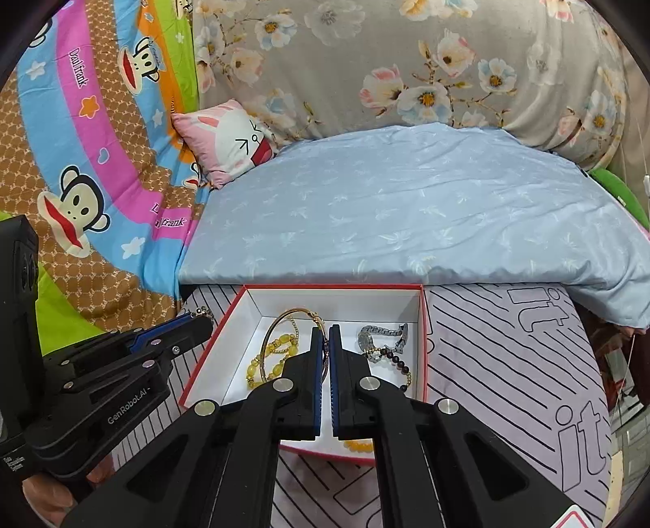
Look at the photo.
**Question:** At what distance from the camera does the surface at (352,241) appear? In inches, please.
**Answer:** 15.8 inches

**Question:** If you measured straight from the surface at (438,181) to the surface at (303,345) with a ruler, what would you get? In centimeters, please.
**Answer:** 46.9 centimeters

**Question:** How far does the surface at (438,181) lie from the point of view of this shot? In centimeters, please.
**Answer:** 51.9 centimeters

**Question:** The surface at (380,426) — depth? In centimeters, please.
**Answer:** 5.9 centimeters

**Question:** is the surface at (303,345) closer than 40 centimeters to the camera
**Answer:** yes

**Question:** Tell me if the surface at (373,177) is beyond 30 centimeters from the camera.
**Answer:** yes

